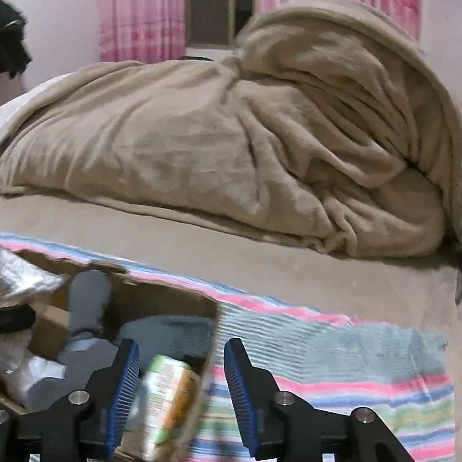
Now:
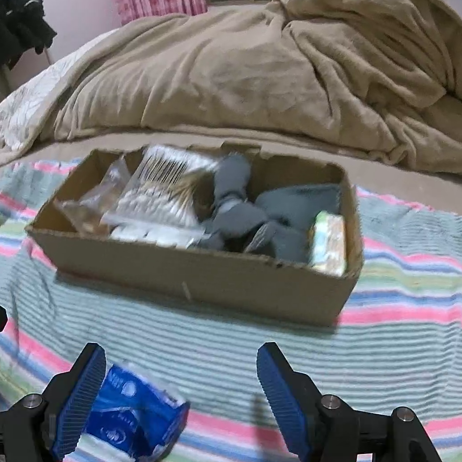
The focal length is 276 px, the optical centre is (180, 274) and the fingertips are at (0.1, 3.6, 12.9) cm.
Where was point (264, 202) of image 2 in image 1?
[129, 335]
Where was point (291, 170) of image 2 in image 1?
[164, 298]
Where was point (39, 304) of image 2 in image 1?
out of view
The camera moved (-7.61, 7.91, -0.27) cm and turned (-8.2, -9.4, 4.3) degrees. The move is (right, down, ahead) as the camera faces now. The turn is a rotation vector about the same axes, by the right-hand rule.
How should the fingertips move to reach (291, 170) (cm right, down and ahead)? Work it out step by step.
In image 1: (164, 298)
Lens distortion: too large to triangulate
Depth ≈ 21.2 cm
Right of the camera ≈ 9.6 cm
Down from the camera ≈ -8.9 cm
From the fingertips = (right, down, depth) - fingertips = (9.6, -8.9, 21.2) - (0.1, 3.6, 12.9) = (9.5, -12.5, 8.3) cm
Between the fingers? no
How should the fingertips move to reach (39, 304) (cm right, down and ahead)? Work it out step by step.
In image 1: out of view, so can't triangulate
Depth ≈ 23.1 cm
Right of the camera ≈ -13.2 cm
Down from the camera ≈ 2.9 cm
From the fingertips = (right, down, depth) - fingertips = (-13.2, 2.9, 23.1) - (0.1, 3.6, 12.9) = (-13.3, -0.7, 10.2) cm
Between the fingers? no
